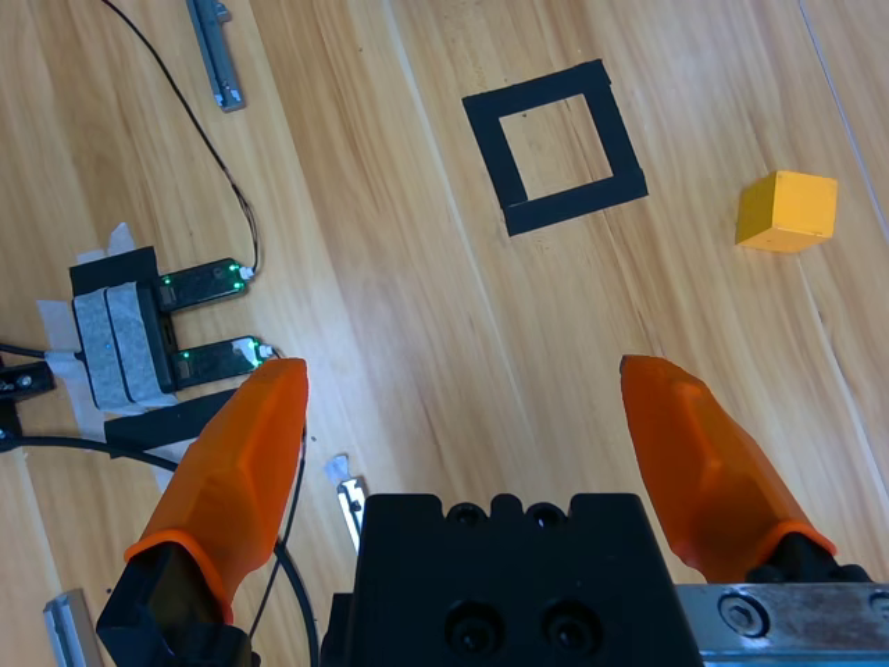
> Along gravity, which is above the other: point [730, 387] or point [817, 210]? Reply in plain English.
Point [817, 210] is higher.
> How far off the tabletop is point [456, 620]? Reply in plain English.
Its height is 11.4 inches.
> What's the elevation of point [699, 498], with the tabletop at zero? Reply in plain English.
It's 10.1 inches up.
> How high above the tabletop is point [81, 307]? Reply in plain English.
Its height is 0.8 inches.
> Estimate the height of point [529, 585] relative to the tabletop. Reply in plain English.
Its height is 11.4 inches.
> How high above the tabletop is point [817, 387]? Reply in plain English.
It's 0.0 inches up.
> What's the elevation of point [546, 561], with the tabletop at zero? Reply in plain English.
Its height is 11.3 inches.
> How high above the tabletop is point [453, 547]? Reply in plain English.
Its height is 11.2 inches.
